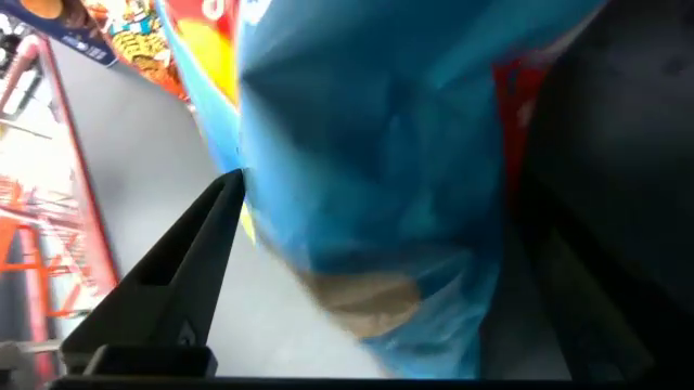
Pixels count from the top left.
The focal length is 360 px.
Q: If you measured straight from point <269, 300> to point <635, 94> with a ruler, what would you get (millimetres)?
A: 194
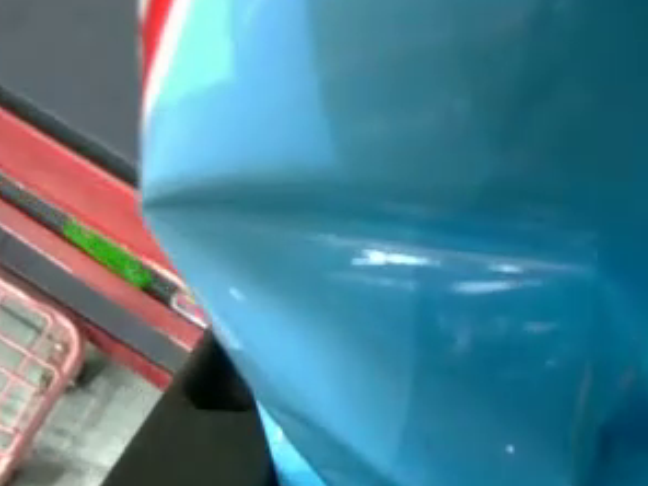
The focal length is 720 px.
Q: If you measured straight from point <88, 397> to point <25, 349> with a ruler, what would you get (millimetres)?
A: 168
